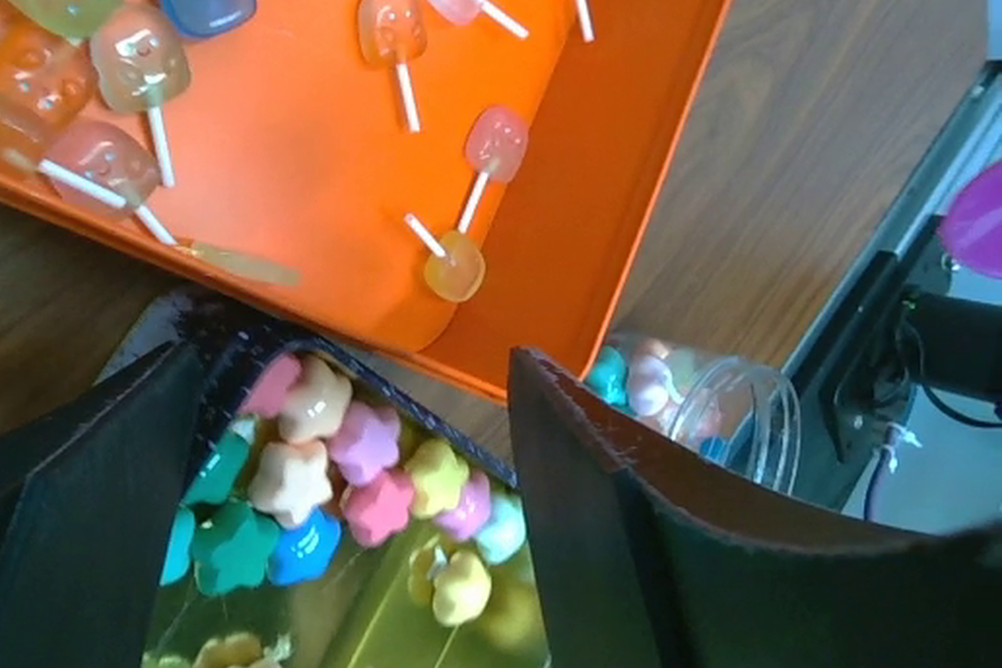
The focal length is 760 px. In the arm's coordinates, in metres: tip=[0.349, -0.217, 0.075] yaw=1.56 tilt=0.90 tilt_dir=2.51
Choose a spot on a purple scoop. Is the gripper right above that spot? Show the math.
Purple scoop: at (969, 232)
Spot straight below the gripper: (319, 344)
Error right in the image ≈ 0.155 m
Error up in the image ≈ 0.020 m
Image right, in the arm's axes = (cos(yaw), sin(yaw)) = (cos(1.56), sin(1.56)) = (0.011, 1.000)
Image up, in the arm's axes = (-sin(yaw), cos(yaw)) = (-1.000, 0.011)
Move = error right * image right + error up * image up = 0.155 * (0.011, 1.000) + 0.020 * (-1.000, 0.011) = (-0.018, 0.155) m
Target = tip + move = (0.349, -0.217) + (-0.018, 0.155) = (0.331, -0.062) m
Distance to move = sqrt((-0.018)^2 + 0.155^2) = 0.156 m
Lined up (within 0.02 m)? 0.156 >= 0.02, so no
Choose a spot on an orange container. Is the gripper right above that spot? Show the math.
Orange container: at (300, 167)
Spot straight below the gripper: (319, 344)
Error right in the image ≈ 0.024 m (as if seen from straight overhead; perspective puts the point's pixel left of the landing spot)
Error up in the image ≈ 0.033 m
Image right, in the arm's axes = (cos(yaw), sin(yaw)) = (cos(1.56), sin(1.56)) = (0.011, 1.000)
Image up, in the arm's axes = (-sin(yaw), cos(yaw)) = (-1.000, 0.011)
Move = error right * image right + error up * image up = 0.024 * (0.011, 1.000) + 0.033 * (-1.000, 0.011) = (-0.033, 0.024) m
Target = tip + move = (0.349, -0.217) + (-0.033, 0.024) = (0.316, -0.193) m
Distance to move = sqrt((-0.033)^2 + 0.024^2) = 0.041 m
Lined up (within 0.02 m)? 0.041 >= 0.02, so no
